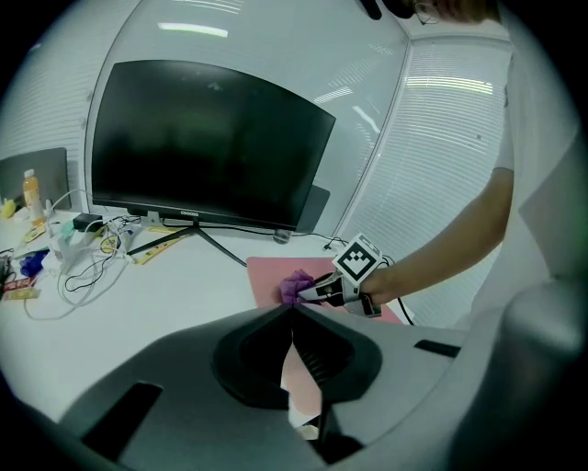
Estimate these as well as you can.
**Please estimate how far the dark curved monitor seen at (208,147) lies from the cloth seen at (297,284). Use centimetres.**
Around 37.4 centimetres.

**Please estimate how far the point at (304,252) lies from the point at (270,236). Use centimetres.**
Around 15.8 centimetres.

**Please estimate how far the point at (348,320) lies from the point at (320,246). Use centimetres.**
Around 60.4 centimetres.

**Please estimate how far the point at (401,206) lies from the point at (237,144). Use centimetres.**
Around 72.6 centimetres.

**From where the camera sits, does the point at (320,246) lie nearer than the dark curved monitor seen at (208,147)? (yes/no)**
no

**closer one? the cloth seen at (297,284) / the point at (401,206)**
I'd say the cloth seen at (297,284).

